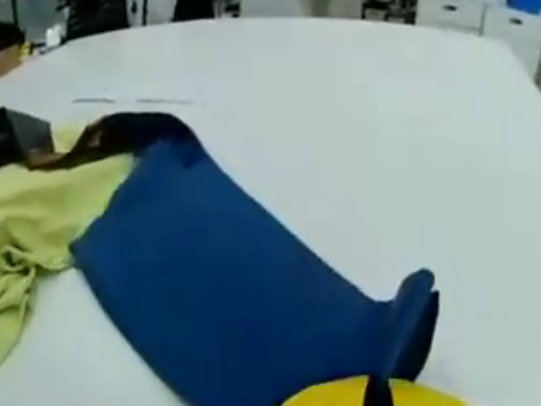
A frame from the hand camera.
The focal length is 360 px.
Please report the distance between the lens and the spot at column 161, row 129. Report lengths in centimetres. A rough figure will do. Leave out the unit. 33
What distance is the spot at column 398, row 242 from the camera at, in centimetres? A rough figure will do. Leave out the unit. 23
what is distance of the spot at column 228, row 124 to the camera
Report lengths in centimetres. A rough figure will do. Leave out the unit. 39
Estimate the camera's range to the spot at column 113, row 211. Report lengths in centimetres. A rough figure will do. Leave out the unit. 26
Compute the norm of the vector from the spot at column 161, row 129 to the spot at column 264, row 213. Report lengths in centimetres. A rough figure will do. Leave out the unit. 15
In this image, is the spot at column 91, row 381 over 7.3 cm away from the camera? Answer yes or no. yes
